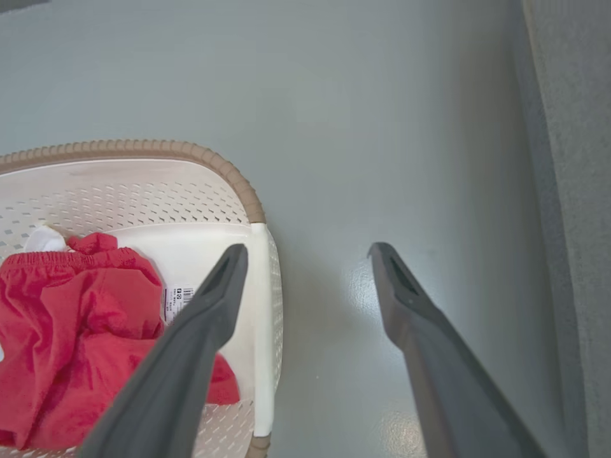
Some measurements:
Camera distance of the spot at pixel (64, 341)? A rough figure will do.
I'd estimate 21 cm.
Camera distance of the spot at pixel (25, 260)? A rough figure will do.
I'd estimate 23 cm.
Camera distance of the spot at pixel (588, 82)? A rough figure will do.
I'd estimate 17 cm.
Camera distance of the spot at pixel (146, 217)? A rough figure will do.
I'd estimate 29 cm.
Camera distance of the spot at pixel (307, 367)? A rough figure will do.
I'd estimate 29 cm.
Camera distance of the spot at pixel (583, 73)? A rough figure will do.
I'd estimate 17 cm.
